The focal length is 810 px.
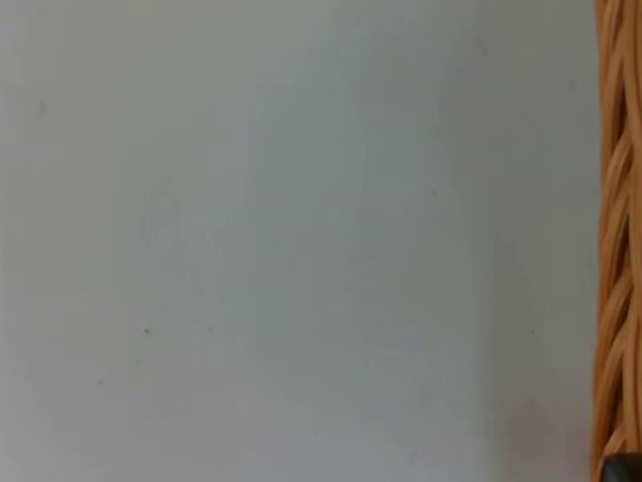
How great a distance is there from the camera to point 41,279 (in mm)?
241

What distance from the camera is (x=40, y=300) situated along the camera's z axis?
24.0cm

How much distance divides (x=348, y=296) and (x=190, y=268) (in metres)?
0.054

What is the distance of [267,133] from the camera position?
267 millimetres

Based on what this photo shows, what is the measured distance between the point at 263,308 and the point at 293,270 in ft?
0.053

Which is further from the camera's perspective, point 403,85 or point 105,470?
point 403,85

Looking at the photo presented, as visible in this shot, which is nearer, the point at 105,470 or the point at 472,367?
the point at 105,470

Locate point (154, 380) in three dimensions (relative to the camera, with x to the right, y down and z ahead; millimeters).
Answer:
(-50, 42, 249)

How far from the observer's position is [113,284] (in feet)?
0.811

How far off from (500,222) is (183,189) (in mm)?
115

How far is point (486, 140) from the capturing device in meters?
0.296

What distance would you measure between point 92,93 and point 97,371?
82mm

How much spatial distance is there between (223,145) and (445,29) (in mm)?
92

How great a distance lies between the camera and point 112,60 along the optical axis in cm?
25.2

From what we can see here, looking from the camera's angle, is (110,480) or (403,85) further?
(403,85)

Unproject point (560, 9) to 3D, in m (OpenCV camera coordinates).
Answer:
(0.091, -0.087, 0.311)

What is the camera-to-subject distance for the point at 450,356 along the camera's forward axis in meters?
0.285

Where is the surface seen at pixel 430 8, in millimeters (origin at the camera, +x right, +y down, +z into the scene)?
(39, -82, 291)

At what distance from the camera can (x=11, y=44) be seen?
0.797 ft

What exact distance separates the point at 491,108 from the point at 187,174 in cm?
11.4

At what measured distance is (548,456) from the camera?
11.64 inches
